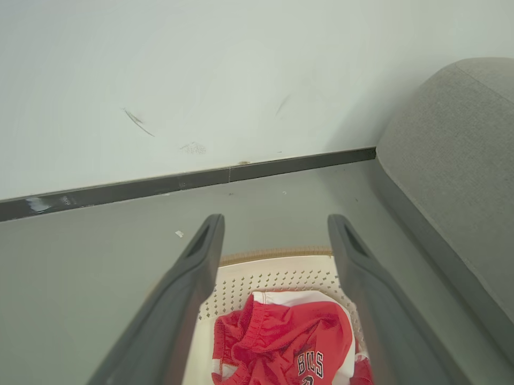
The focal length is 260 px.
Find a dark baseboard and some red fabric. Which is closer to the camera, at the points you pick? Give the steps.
Dark baseboard: pixel (192, 182), depth ≈ 54.1 cm
Red fabric: pixel (271, 336), depth ≈ 33.1 cm
Comparison: 33.1 < 54.1
Closer: red fabric
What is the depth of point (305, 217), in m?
0.547
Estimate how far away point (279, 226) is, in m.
0.520
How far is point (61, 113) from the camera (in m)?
0.349
